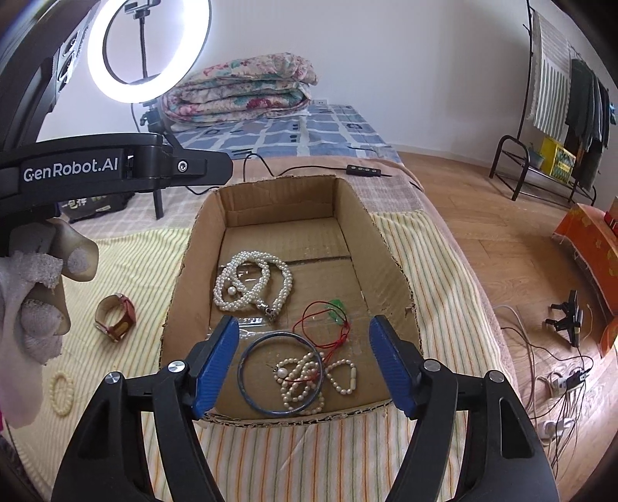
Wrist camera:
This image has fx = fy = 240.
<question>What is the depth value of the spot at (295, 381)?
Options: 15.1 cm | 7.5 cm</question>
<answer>15.1 cm</answer>
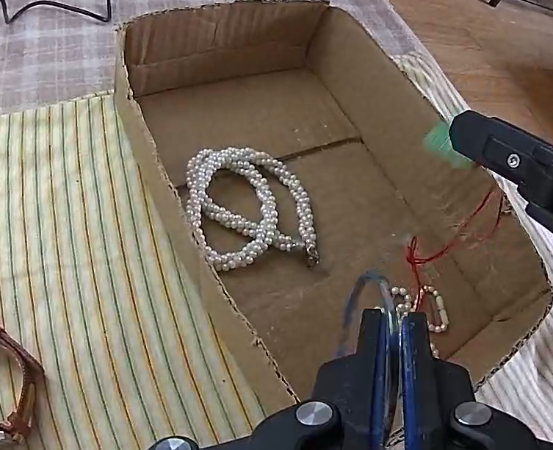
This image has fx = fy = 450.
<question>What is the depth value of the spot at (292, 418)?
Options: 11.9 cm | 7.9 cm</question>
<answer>7.9 cm</answer>
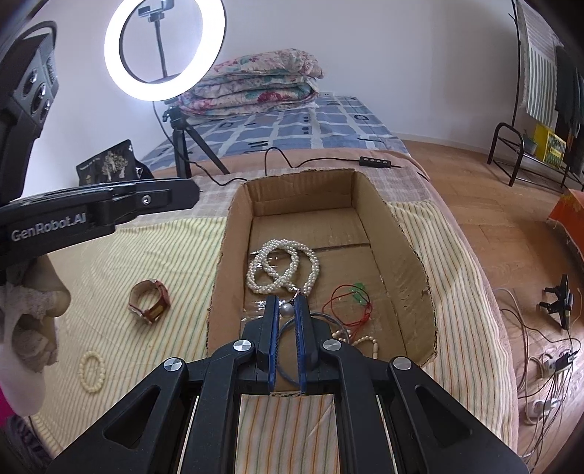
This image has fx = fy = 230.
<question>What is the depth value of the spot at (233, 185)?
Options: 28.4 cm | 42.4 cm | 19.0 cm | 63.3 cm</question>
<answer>42.4 cm</answer>
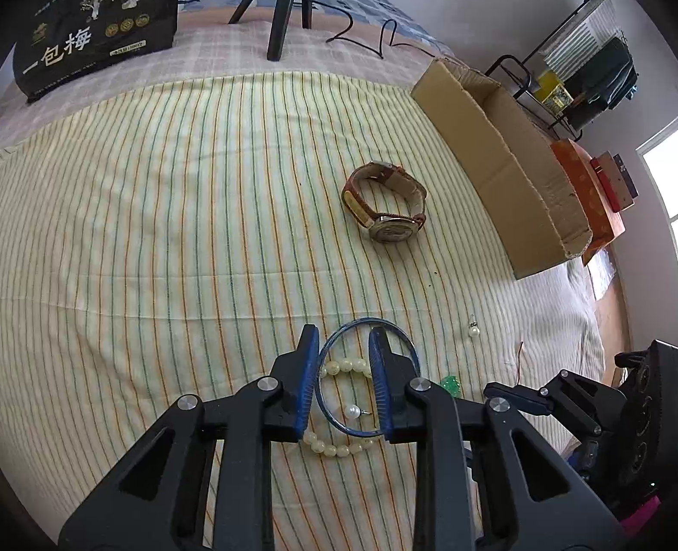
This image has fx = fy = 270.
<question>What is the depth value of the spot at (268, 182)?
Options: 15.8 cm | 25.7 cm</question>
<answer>15.8 cm</answer>
